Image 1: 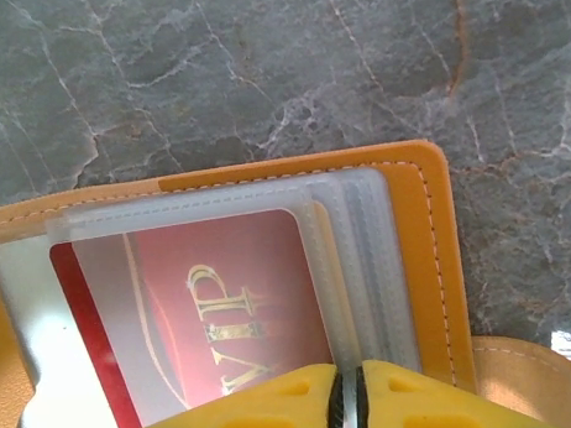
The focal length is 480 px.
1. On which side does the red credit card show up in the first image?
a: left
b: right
a
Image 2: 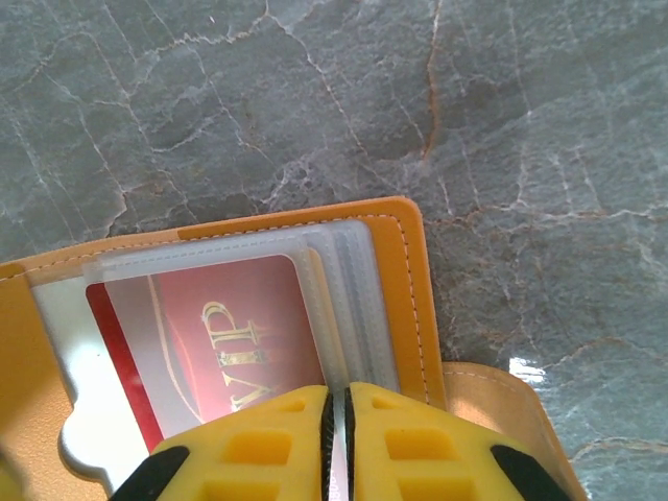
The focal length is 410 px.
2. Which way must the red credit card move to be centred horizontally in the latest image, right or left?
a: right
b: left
a
